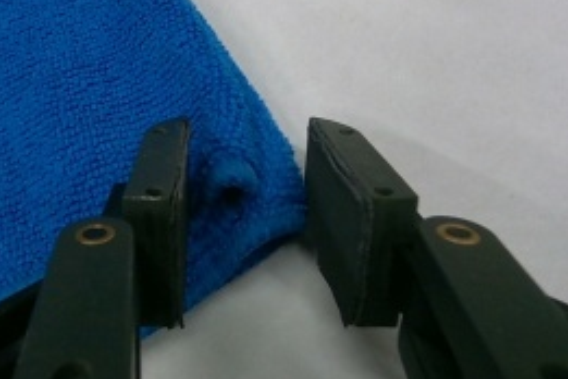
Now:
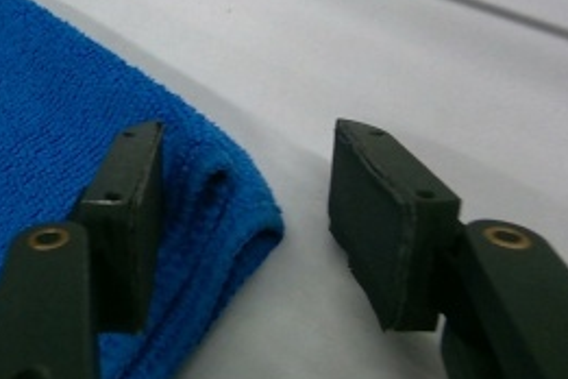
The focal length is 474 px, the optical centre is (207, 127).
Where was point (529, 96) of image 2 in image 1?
out of view
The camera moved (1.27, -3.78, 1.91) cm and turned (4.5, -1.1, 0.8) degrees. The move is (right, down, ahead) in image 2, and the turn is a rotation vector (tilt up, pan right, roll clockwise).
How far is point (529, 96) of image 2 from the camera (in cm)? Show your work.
In image 1: out of view, so can't triangulate
Depth by eye ≈ 11.7 cm
